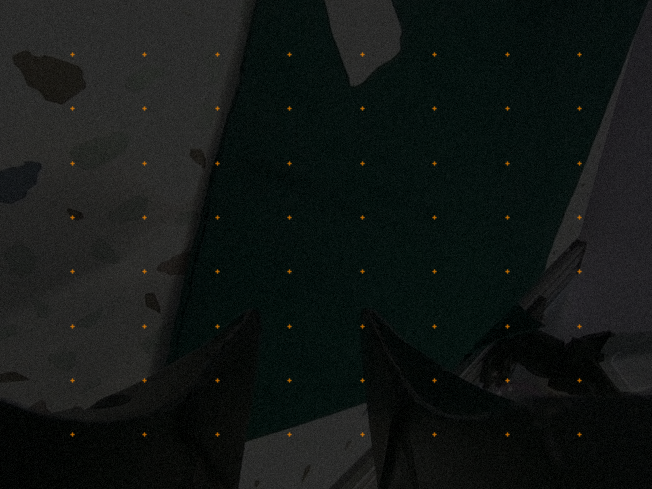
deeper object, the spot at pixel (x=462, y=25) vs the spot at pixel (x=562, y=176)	the spot at pixel (x=562, y=176)
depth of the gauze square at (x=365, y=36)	21.2 cm
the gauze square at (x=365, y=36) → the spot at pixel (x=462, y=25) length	10.1 cm
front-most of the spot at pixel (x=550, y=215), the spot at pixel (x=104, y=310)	the spot at pixel (x=104, y=310)
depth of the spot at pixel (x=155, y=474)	5.5 cm
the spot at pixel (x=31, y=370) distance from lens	15.6 cm
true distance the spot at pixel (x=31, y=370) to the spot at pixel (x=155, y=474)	13.9 cm
